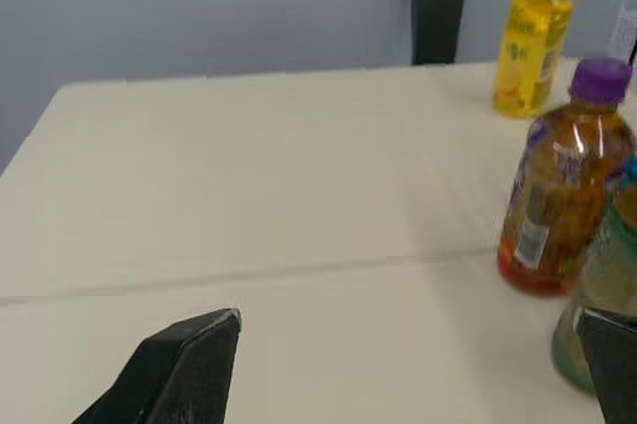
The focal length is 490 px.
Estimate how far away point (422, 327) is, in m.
0.32
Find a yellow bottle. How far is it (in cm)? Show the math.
Position in the image: (538, 21)
Edge pixels: (502, 39), (560, 53)
Size in pixels = sqrt((560 - 502)**2 + (53 - 39)**2) = 60 px
Physical size ~ 6.2 cm
Distance from the camera = focal length * physical size / size in pixels = 490 * 6.2 / 60 = 50.6 cm
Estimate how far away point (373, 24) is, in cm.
77.3
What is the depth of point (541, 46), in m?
0.49
